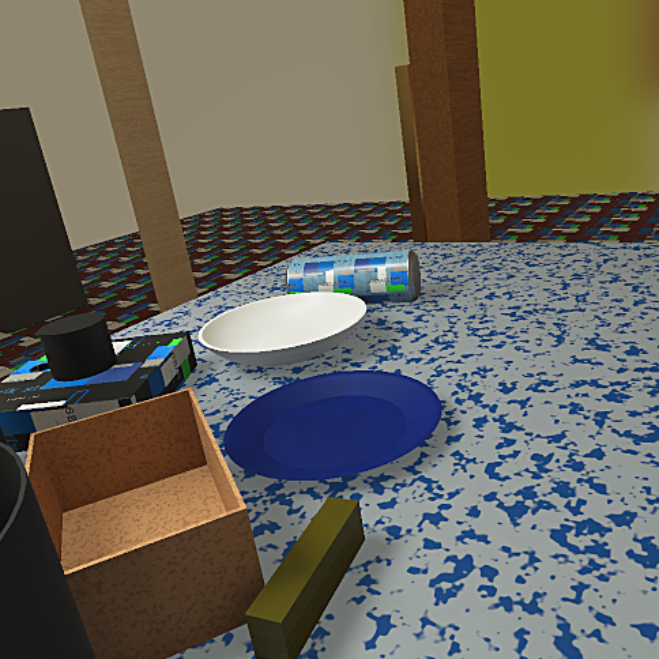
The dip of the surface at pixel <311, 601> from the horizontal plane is 90 deg.
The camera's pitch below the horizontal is 20 deg.
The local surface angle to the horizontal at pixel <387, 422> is 0 deg.
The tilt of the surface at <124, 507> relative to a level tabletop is 0 deg.
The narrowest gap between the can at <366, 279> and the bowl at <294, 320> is 19 mm.
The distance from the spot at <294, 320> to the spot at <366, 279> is 82 mm.
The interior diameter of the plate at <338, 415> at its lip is 134 mm.
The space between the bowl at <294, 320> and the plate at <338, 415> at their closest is 28 mm.
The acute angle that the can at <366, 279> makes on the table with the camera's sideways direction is 16 deg.
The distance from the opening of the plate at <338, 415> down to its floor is 8 mm.
